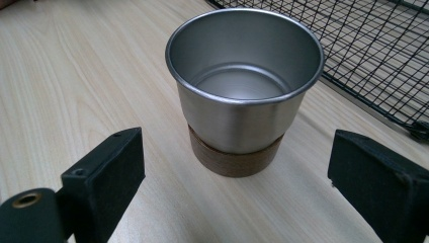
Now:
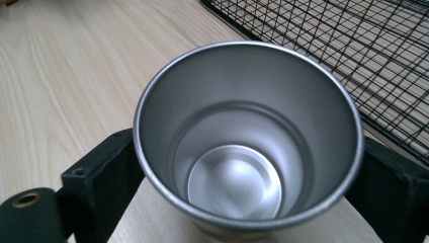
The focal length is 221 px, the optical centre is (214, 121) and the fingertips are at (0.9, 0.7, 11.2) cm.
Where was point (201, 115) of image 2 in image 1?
[209, 74]
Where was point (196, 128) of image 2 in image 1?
[205, 81]
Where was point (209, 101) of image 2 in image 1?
[216, 61]
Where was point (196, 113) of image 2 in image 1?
[205, 70]
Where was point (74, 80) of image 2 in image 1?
[97, 59]
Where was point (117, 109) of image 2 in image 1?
[135, 81]
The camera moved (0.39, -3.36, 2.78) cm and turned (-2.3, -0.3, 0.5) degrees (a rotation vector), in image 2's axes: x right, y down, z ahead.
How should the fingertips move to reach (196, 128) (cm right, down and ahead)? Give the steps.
Match in image 1: (205, 81)
Lens distortion: small
Without the rotation = (205, 81) rotated by (2.3, 0.3, -0.5) degrees = (206, 72)
Parallax in y = 72 - 128 = -56 px
Pixels from centre = 72 - 121 = -49 px
Depth = (focal length * move down - pixels from centre * move ahead) / parallax = (221 * (-3.36) - (-49) * 2.78) / (-56) = (-742.56 - (-136.22)) / (-56) = -606.34 / (-56) = 10.8 cm
Right of the camera = (x - centre x) * depth / focal length = (196 - 214) * 10.8 / 221 = -0.9 cm
Down from the camera = (y - centre y) * depth / focal length = (128 - 121) * 10.8 / 221 = 0.3 cm
Offset = (right, down, depth) - fingertips = (-0.9, 0.3, 10.8) - (0.9, 0.7, 11.2) = (-1.8, -0.4, -0.4) cm
If I closed now, would that point be between the fingertips? yes
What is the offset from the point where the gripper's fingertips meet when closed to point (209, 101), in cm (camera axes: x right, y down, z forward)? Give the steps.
Match in image 1: (216, 61)
Lens distortion: small
Without the rotation = (216, 61) rotated by (2.3, 0.3, -0.5) degrees = (217, 51)
Parallax in y = 51 - 101 = -50 px
Pixels from centre = 51 - 121 = -70 px
Depth = (focal length * move down - pixels from centre * move ahead) / parallax = (221 * (-3.36) - (-70) * 2.78) / (-50) = (-742.56 - (-194.6)) / (-50) = -547.96 / (-50) = 11.0 cm
Right of the camera = (x - centre x) * depth / focal length = (209 - 214) * 11.0 / 221 = -0.2 cm
Down from the camera = (y - centre y) * depth / focal length = (101 - 121) * 11.0 / 221 = -1.0 cm
Offset = (right, down, depth) - fingertips = (-0.2, -1.0, 11.0) - (0.9, 0.7, 11.2) = (-1.1, -1.7, -0.2) cm
If I closed now, would that point be between the fingertips? maybe
